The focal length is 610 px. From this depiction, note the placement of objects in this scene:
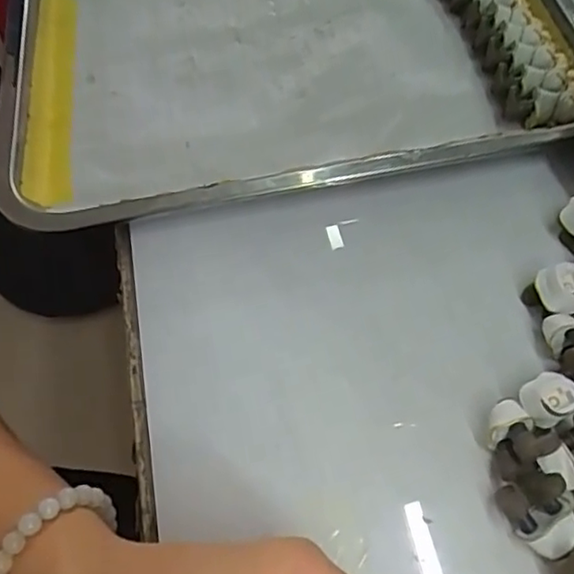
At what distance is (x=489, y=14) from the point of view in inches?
14.11

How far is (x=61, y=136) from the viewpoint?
367 millimetres

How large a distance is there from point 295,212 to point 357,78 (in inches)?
4.32

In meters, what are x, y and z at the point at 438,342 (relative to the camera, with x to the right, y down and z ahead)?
(0.071, 0.026, 0.288)

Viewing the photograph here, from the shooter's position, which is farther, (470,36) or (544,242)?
(470,36)

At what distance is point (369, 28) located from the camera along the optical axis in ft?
1.291

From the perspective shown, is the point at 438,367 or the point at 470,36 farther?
the point at 470,36

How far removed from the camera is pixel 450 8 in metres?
0.386

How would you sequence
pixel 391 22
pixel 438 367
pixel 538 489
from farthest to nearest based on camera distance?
pixel 391 22
pixel 438 367
pixel 538 489

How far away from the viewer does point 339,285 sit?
300mm

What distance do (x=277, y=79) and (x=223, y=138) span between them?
2.07 inches

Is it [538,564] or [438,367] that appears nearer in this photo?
[538,564]

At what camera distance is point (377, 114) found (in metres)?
0.354

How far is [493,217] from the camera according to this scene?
0.311 meters

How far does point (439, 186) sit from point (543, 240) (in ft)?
0.195

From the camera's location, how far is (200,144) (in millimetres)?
354

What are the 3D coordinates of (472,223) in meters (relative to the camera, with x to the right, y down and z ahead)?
(0.095, -0.033, 0.310)

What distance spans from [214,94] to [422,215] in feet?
0.507

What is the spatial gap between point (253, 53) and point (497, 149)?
17.2 centimetres

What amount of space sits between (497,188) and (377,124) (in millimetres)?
79

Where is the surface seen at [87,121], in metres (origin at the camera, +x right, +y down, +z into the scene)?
(-0.119, -0.099, 0.362)

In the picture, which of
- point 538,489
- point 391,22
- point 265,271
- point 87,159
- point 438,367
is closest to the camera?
point 538,489

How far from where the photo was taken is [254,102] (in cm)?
36.1
